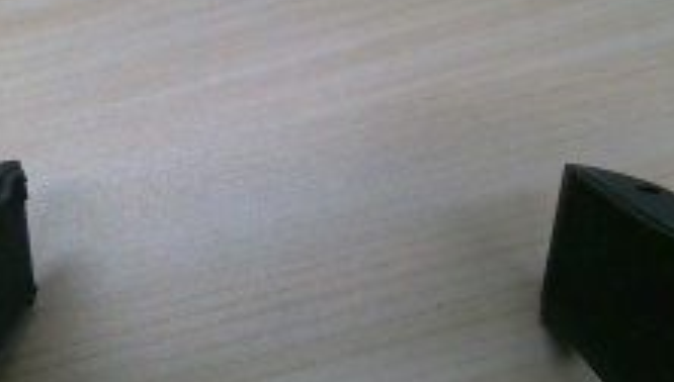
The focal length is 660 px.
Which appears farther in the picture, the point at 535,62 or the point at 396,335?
the point at 535,62

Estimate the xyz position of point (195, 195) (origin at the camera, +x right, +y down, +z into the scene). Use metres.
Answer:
(-0.024, 0.001, 0.110)

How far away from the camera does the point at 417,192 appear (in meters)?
0.117

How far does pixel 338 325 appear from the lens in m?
0.105

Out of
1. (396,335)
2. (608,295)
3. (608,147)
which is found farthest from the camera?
(608,147)

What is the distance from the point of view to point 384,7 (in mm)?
132

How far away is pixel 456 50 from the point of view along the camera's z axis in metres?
0.131

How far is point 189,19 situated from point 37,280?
5.8cm

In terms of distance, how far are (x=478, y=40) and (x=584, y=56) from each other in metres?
0.020

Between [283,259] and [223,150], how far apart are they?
0.89 inches

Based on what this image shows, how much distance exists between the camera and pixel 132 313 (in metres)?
0.100

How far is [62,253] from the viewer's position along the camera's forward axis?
0.335 ft

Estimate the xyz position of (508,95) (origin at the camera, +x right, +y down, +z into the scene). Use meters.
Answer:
(0.031, -0.018, 0.128)

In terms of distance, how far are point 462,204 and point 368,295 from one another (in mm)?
24

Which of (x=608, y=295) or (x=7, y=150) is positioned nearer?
(x=608, y=295)

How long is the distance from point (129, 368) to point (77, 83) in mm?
53

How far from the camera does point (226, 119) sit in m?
0.117

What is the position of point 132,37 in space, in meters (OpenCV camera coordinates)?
(-0.039, -0.030, 0.121)

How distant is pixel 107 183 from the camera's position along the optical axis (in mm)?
108

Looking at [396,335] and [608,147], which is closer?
[396,335]

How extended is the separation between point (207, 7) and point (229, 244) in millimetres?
50

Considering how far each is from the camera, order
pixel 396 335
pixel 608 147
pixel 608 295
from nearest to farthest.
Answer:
pixel 608 295
pixel 396 335
pixel 608 147

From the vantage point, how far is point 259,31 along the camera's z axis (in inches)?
4.95
